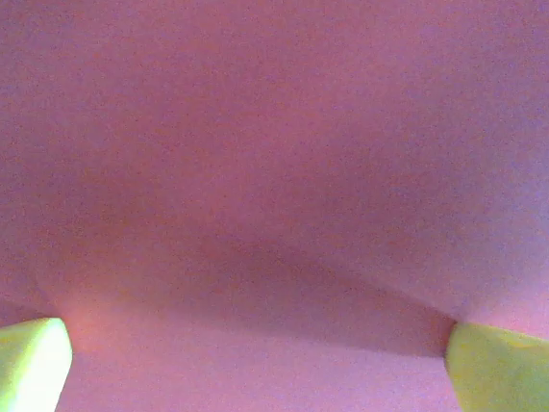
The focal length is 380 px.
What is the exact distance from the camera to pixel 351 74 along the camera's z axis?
0.067 metres

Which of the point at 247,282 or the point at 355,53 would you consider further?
the point at 247,282

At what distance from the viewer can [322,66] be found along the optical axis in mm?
66

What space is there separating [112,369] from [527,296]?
0.336 feet

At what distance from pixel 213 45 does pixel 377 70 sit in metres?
0.029

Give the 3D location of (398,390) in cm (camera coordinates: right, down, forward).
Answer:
(3.3, 4.8, 10.1)

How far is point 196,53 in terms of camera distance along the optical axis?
64 mm

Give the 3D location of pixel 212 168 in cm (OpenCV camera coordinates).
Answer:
(-1.2, -0.7, 7.4)

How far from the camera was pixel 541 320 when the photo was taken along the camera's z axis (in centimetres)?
9.2

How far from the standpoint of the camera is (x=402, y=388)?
101 mm

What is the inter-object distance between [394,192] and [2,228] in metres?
0.083

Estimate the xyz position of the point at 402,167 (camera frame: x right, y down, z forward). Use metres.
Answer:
(0.025, -0.008, 0.074)

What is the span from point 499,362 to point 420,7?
69 mm

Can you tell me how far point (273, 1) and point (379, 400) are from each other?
0.326 ft

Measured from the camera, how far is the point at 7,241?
3.12 inches

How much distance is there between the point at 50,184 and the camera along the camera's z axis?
7.4cm

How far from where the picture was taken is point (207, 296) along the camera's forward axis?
0.285ft

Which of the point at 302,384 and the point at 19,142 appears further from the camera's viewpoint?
the point at 302,384

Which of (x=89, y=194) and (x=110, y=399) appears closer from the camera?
(x=89, y=194)

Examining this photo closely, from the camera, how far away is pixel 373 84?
0.068 meters
